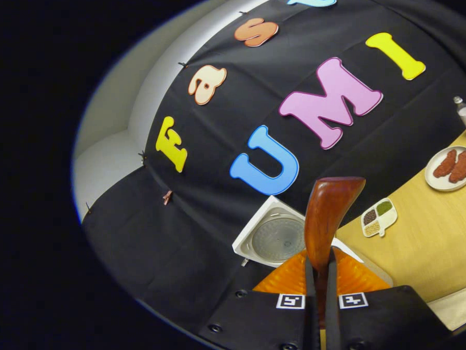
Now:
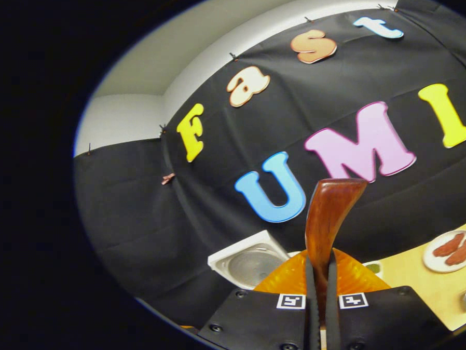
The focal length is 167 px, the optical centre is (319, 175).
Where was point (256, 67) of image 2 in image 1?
[209, 65]
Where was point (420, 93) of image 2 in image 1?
[367, 42]
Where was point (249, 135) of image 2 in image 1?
[225, 123]
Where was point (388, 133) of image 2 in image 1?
[350, 80]
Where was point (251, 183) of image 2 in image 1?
[244, 164]
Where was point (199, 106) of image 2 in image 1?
[169, 118]
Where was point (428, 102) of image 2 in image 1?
[377, 48]
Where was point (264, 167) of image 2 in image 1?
[251, 146]
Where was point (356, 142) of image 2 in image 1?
[324, 95]
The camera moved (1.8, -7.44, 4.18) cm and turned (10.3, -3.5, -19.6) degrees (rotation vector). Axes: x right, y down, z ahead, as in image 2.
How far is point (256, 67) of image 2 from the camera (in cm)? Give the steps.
Match in image 1: (209, 65)
Lens distortion: too large to triangulate
Depth ≈ 61.5 cm
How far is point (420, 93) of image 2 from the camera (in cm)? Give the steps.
Match in image 1: (367, 42)
Lens distortion: too large to triangulate
Depth ≈ 50.0 cm
